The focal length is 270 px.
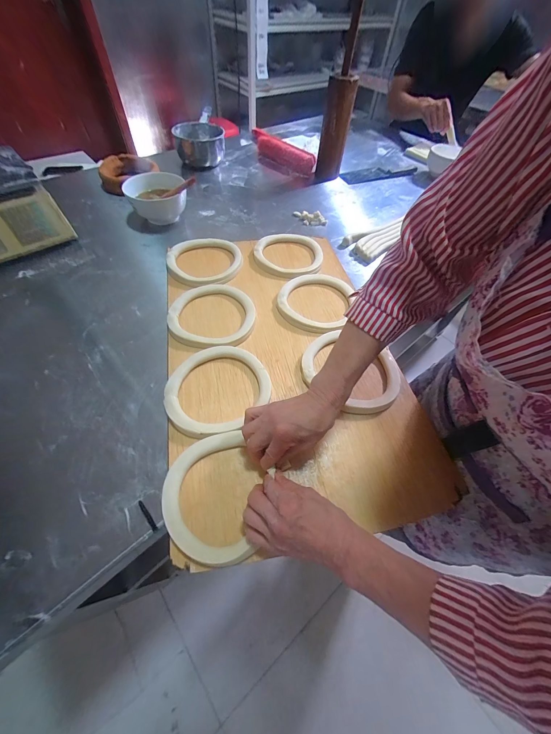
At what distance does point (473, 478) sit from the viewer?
36.4 centimetres

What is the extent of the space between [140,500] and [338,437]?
28.4cm

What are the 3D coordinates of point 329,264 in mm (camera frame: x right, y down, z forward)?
(128, -244, 643)

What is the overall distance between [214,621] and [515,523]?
0.96 metres

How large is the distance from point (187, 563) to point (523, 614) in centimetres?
31.5

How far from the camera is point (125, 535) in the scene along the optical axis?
0.33 meters

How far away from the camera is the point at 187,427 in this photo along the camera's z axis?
0.40 metres

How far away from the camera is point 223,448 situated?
0.39 meters

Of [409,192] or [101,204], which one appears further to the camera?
[409,192]

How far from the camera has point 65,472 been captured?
14.61 inches

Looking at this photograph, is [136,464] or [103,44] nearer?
[136,464]

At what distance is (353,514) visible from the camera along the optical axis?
354mm

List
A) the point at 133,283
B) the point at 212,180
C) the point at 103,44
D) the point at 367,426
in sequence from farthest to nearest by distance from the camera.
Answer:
the point at 103,44 > the point at 212,180 > the point at 133,283 > the point at 367,426

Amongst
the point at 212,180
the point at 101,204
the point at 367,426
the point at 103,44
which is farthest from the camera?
the point at 103,44

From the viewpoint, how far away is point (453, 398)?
392mm

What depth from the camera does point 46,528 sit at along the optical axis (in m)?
0.34

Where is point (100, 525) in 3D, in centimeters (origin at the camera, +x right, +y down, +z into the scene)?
(-21.9, 19.8, 33.9)

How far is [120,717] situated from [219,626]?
33.0 cm

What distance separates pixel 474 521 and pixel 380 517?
0.17 meters

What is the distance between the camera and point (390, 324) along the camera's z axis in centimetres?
33.0

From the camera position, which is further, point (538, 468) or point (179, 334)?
point (179, 334)

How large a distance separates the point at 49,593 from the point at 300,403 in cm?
35.2

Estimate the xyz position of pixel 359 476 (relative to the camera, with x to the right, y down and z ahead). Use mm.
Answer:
(116, 152, 376)
